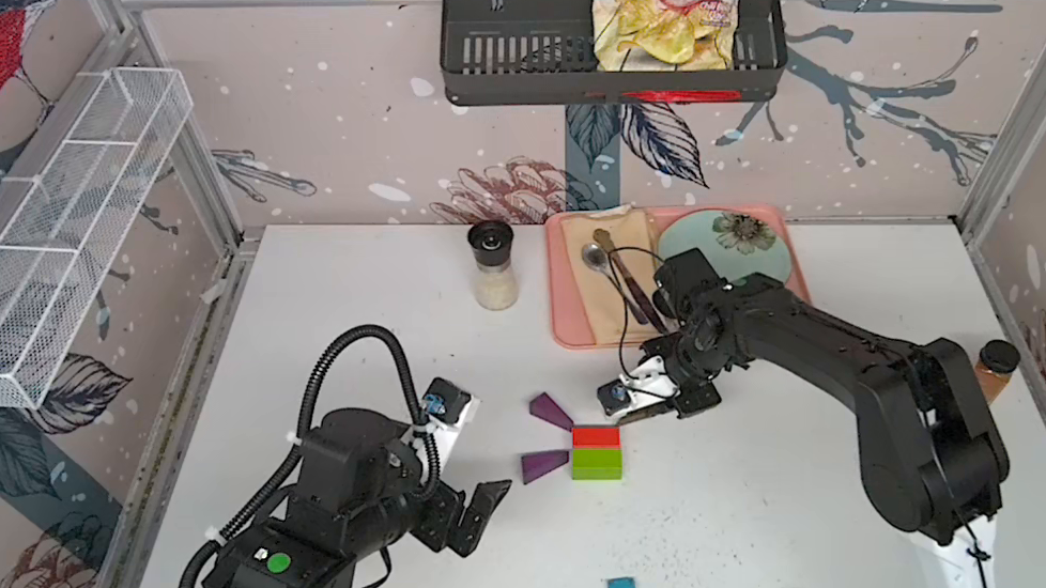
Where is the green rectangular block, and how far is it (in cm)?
(588, 464), 96.0 cm
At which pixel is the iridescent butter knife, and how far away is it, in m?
(602, 235), 1.209 m
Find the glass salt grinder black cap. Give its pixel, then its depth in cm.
(490, 240), 105.7 cm
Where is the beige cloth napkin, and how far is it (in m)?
(610, 316), 1.107 m
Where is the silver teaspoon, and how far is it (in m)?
(594, 257), 1.161 m
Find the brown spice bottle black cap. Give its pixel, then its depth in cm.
(996, 356), 95.4 cm
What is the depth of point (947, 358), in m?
0.59
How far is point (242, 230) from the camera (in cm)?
126.1
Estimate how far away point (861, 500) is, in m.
0.63
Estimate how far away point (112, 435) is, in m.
0.96
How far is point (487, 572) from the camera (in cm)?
89.0
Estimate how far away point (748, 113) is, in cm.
113.6
